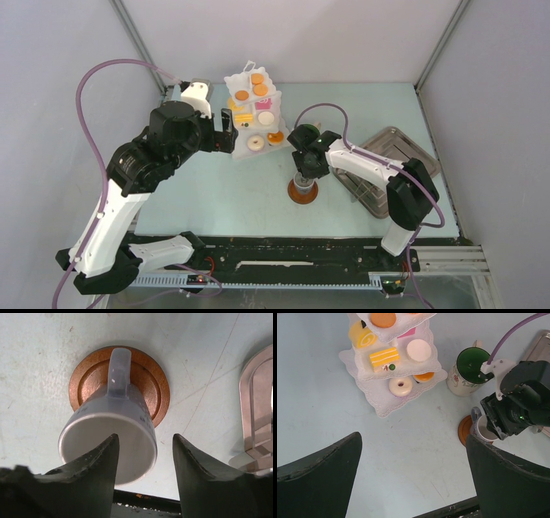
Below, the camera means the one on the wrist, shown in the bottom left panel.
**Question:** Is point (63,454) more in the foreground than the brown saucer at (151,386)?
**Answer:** yes

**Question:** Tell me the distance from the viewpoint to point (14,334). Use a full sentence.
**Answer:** Looking through the camera, point (14,334) is about 18.0 cm away.

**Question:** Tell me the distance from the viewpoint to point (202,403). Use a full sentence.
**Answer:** The estimated depth of point (202,403) from the camera is 21.5 cm.

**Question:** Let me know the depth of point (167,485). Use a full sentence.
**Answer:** Point (167,485) is at a depth of 29.4 cm.

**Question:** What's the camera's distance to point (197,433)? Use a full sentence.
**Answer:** Point (197,433) lies at roughly 23.8 cm from the camera.

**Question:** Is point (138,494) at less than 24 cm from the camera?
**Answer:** no

